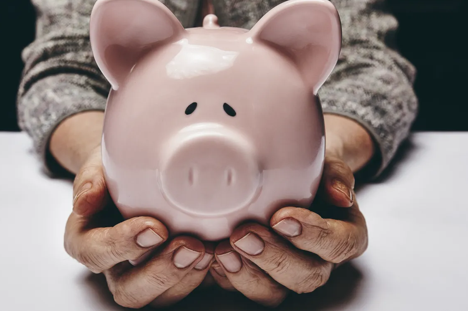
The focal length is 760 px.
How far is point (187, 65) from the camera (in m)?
0.47
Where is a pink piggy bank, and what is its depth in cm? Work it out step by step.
Location: (212, 111)
Edges: (103, 126), (318, 98)
Apparent span = sqrt((318 - 103)^2 + (126 - 98)^2) = 217 px
Real span: about 13.5 cm
Distance from the camera = focal length * real span / apparent span = 760 * 13.5 / 217 = 47.3 cm
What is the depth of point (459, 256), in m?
0.60
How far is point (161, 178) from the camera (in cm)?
46.1
